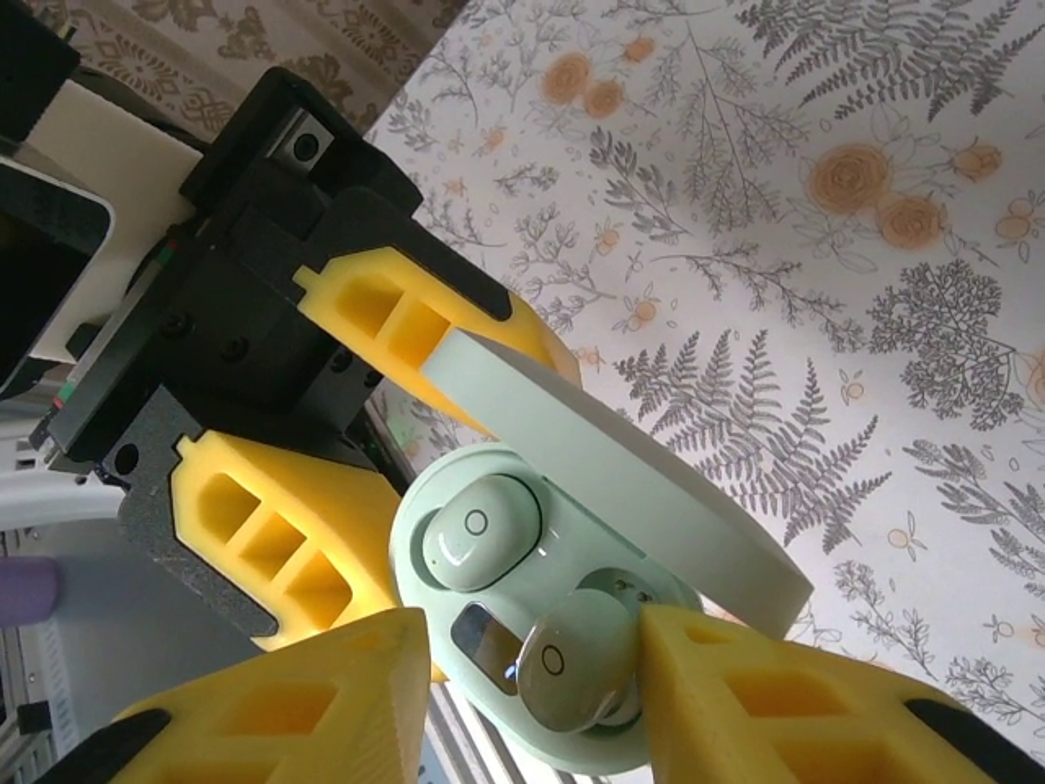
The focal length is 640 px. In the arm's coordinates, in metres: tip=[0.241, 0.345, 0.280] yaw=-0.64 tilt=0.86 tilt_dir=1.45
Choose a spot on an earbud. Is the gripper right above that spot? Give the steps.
Earbud: at (484, 531)
Where the gripper would land: (535, 634)
Error right in the image ≈ -0.009 m
Error up in the image ≈ 0.016 m
Image right, in the arm's axes = (cos(yaw), sin(yaw)) = (cos(-0.64), sin(-0.64)) = (0.802, -0.597)
Image up, in the arm's axes = (-sin(yaw), cos(yaw)) = (0.597, 0.802)
Move = error right × image right + error up × image up = -0.009 × (0.802, -0.597) + 0.016 × (0.597, 0.802) = (0.002, 0.018) m
Target = tip + move = (0.241, 0.345) + (0.002, 0.018) = (0.243, 0.363) m
Distance to move = √(0.002² + 0.018²) = 0.018 m
Lined up (within 0.02 m)? 0.018 < 0.02, so yes
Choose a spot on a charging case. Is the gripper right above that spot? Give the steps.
Charging case: at (632, 521)
Where the gripper would land: (535, 634)
Error right in the image ≈ 0.019 m
Error up in the image ≈ 0.014 m
Image right, in the arm's axes = (cos(yaw), sin(yaw)) = (cos(-0.64), sin(-0.64)) = (0.802, -0.597)
Image up, in the arm's axes = (-sin(yaw), cos(yaw)) = (0.597, 0.802)
Move = error right × image right + error up × image up = 0.019 × (0.802, -0.597) + 0.014 × (0.597, 0.802) = (0.024, 0.000) m
Target = tip + move = (0.241, 0.345) + (0.024, 0.000) = (0.265, 0.345) m
Distance to move = √(0.024² + 0.000²) = 0.024 m
Lined up (within 0.02 m)? 0.024 ≥ 0.02, so no
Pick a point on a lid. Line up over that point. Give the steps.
Lid: at (582, 445)
Where the gripper would land: (535, 634)
Error right in the image ≈ 0.014 m
Error up in the image ≈ 0.025 m
Image right, in the arm's axes = (cos(yaw), sin(yaw)) = (cos(-0.64), sin(-0.64)) = (0.802, -0.597)
Image up, in the arm's axes = (-sin(yaw), cos(yaw)) = (0.597, 0.802)
Move = error right × image right + error up × image up = 0.014 × (0.802, -0.597) + 0.025 × (0.597, 0.802) = (0.026, 0.012) m
Target = tip + move = (0.241, 0.345) + (0.026, 0.012) = (0.267, 0.357) m
Distance to move = √(0.026² + 0.012²) = 0.029 m
Already lined up (within 0.02 m)? 0.029 ≥ 0.02, so no
